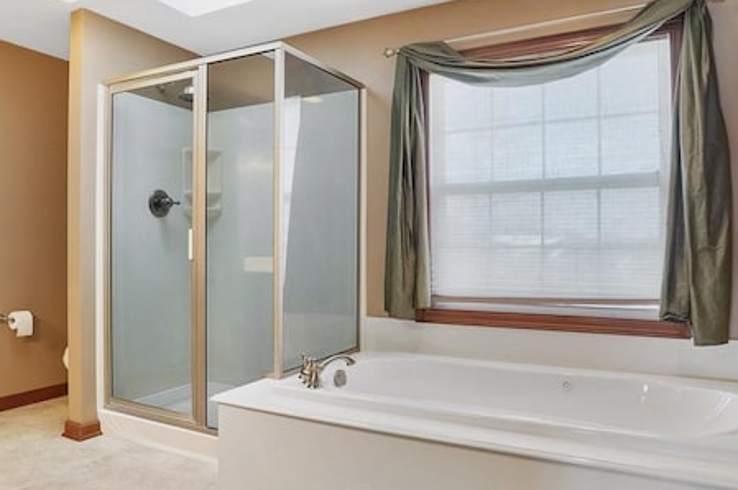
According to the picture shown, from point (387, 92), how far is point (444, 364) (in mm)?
1524

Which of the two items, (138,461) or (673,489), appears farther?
(138,461)

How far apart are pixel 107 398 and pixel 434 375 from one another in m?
1.87

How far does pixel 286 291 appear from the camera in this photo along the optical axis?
8.71ft

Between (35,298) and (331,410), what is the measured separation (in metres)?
2.65

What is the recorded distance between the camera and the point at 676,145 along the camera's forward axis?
7.73 ft

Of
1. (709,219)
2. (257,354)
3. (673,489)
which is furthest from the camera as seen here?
(257,354)

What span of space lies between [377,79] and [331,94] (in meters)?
0.30

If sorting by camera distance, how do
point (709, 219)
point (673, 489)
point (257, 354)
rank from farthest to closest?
1. point (257, 354)
2. point (709, 219)
3. point (673, 489)

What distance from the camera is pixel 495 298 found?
2822 millimetres

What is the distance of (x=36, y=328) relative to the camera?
3605 millimetres

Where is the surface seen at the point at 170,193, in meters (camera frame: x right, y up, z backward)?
(-1.15, 0.30, -3.07)

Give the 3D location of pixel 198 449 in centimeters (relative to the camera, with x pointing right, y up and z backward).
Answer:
(-87, -104, -272)

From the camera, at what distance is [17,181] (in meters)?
3.50

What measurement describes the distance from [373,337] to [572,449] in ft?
5.08

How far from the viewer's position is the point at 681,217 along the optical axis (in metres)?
2.36

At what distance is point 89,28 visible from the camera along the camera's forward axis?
9.82 ft

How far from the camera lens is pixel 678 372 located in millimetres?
2439

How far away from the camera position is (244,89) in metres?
2.77

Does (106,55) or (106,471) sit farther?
(106,55)

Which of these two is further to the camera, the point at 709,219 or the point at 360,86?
the point at 360,86

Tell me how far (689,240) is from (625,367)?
64 cm

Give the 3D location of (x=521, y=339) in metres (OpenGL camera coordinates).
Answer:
(0.76, -0.47, -2.73)
